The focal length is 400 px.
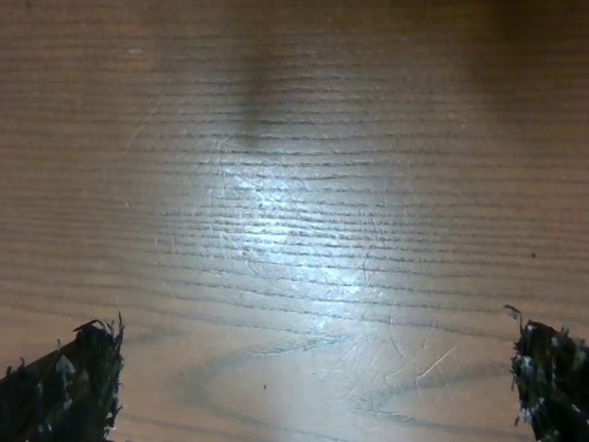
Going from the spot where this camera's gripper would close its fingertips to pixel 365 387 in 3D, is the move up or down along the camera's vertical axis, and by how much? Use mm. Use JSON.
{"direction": "down", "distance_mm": 50}

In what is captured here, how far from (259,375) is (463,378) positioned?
101mm

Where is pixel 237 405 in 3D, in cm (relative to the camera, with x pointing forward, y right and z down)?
(21.8, -3.1, 10.1)

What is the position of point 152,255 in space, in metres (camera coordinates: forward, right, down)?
(0.179, -0.063, 0.016)

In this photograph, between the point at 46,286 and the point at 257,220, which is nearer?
the point at 257,220

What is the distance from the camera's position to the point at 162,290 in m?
0.187

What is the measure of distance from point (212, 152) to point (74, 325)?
0.408 feet

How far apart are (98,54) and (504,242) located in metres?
0.168

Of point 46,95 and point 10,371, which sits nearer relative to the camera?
point 46,95

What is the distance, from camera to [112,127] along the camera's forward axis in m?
0.154

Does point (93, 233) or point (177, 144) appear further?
point (93, 233)

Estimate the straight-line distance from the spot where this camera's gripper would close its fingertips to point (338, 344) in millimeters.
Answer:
100

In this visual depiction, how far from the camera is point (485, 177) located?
0.145 metres

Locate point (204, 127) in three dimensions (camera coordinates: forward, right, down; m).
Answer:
(0.150, -0.034, -0.035)

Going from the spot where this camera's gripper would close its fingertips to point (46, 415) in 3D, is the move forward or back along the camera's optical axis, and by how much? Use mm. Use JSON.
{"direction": "back", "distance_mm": 22}

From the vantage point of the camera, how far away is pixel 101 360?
0.089 meters

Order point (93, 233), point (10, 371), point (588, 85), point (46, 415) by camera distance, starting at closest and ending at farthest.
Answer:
point (46, 415) → point (588, 85) → point (93, 233) → point (10, 371)

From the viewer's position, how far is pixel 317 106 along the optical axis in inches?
5.54

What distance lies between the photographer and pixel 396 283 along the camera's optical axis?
0.170 meters

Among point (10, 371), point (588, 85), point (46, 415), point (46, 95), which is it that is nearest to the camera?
point (46, 415)

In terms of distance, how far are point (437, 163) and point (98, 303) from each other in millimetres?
168

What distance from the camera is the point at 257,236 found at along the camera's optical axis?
168 mm

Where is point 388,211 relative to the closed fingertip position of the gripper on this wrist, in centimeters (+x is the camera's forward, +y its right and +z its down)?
(6.1, 3.4, -3.8)

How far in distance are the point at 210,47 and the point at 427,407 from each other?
194 millimetres

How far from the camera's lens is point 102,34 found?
0.139m

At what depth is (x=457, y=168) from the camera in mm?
145

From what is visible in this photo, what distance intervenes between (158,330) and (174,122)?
0.349 ft
